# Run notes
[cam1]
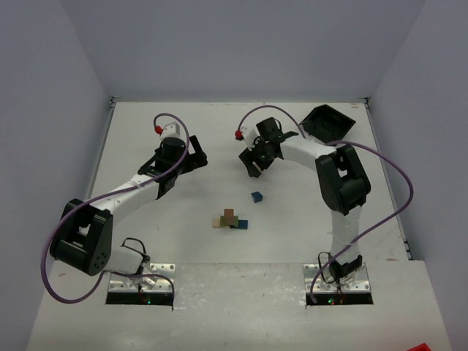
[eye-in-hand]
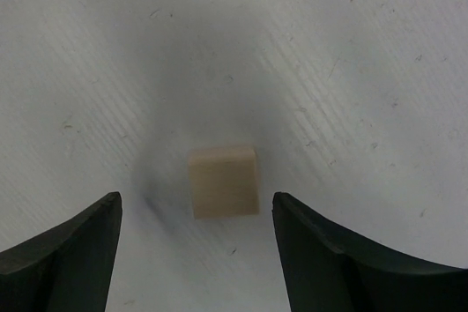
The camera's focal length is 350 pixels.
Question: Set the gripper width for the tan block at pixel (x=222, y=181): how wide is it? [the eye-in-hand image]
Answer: 30 mm

